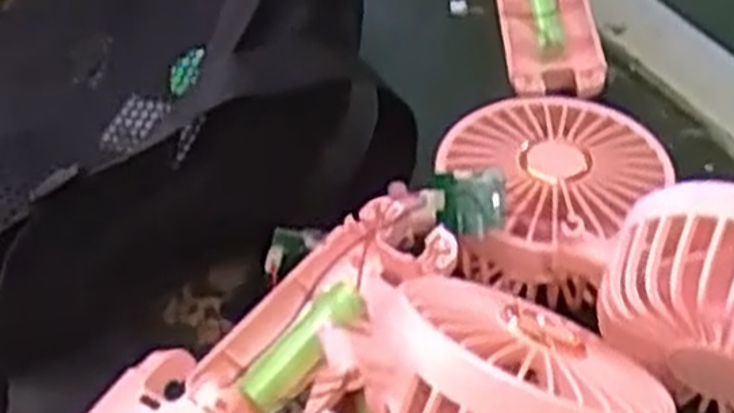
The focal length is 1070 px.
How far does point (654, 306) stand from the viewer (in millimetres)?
312

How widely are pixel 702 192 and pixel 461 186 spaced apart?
8.4cm

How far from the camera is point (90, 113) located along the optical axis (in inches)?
15.27

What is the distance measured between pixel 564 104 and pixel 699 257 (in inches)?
4.59

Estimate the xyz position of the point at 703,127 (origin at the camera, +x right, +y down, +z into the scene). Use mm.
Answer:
(144, -33, 448)

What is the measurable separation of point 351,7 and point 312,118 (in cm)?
5.8

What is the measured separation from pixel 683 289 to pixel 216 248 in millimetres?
177

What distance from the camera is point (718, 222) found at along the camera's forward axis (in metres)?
0.300

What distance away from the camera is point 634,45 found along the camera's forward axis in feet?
1.602

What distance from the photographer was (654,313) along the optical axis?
313mm

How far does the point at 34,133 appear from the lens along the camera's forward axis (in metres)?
0.388

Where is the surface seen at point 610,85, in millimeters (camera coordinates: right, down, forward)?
(110, -55, 478)

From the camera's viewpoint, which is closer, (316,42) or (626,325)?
(626,325)

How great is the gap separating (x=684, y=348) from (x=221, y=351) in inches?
5.77

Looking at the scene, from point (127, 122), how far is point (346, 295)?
10.4 cm

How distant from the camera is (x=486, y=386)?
271 mm

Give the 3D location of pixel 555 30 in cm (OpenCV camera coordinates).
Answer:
(8.6, -8.1, 48.3)

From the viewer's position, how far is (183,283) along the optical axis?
0.405m

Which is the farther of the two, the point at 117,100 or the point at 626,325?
the point at 117,100

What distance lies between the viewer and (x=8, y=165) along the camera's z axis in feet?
1.263
